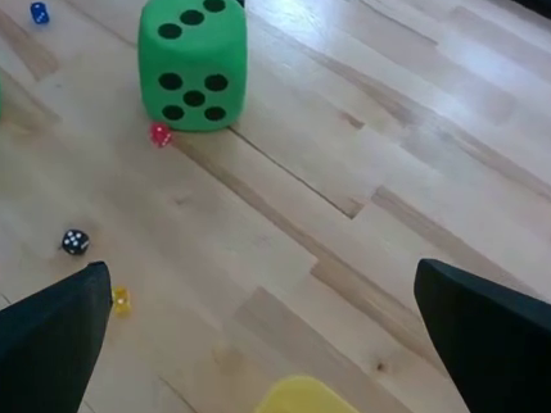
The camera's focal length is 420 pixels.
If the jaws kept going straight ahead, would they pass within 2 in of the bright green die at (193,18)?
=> No.
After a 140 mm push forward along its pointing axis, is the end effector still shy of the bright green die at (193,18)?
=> Yes.
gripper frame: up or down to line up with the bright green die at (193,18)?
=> Up.
